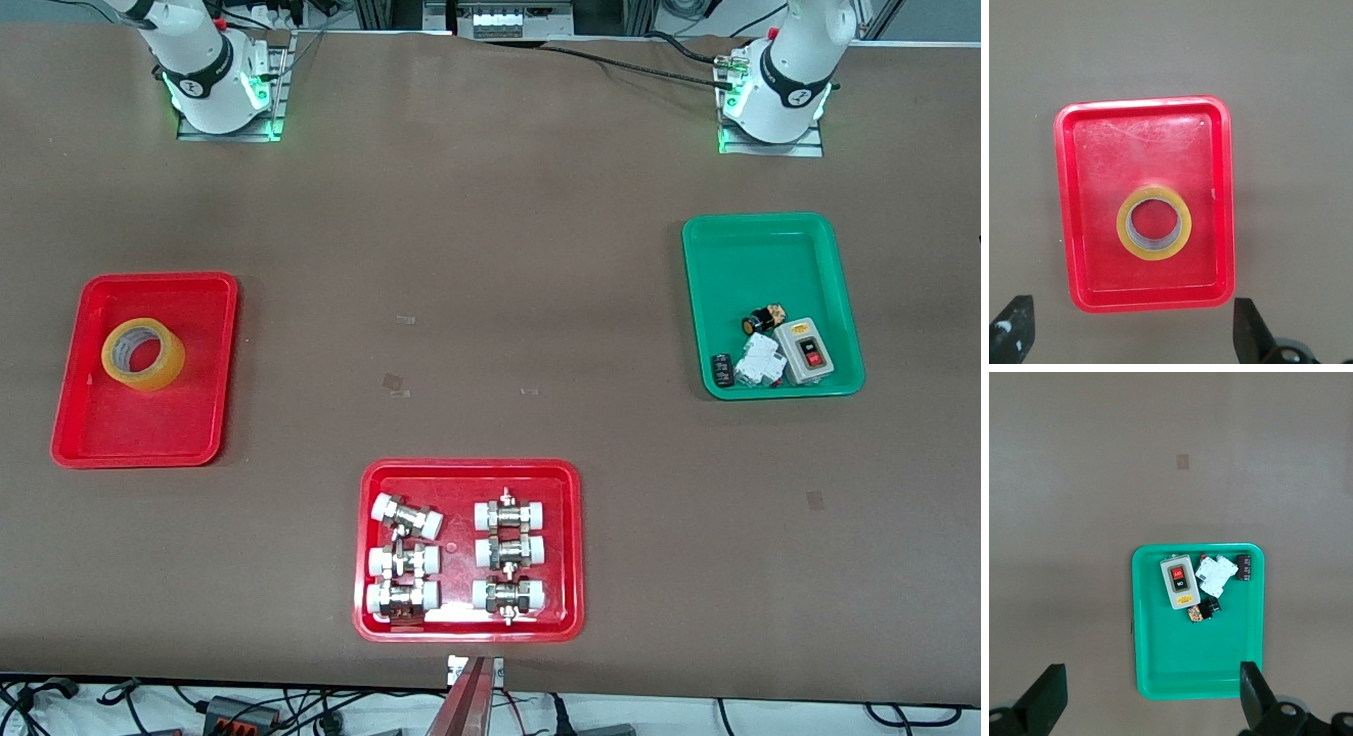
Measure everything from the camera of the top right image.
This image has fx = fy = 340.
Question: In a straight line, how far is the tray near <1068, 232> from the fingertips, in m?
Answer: approx. 0.391m

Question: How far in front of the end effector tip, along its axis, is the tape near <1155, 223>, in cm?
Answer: approx. 39.2cm

